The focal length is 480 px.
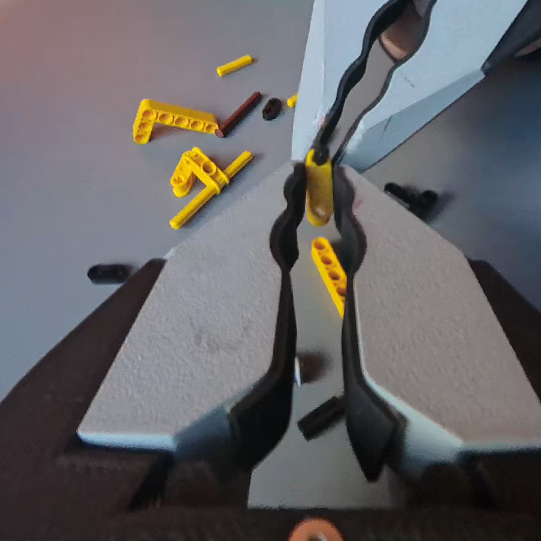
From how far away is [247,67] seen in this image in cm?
28.5

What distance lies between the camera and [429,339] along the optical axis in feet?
0.26

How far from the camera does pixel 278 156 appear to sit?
24.4 centimetres

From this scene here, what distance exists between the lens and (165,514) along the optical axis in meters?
0.06

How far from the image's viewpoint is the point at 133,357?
8.0 centimetres

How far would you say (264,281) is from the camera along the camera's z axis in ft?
0.30

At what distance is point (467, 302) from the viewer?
83 millimetres

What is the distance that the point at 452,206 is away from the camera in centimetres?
22.2
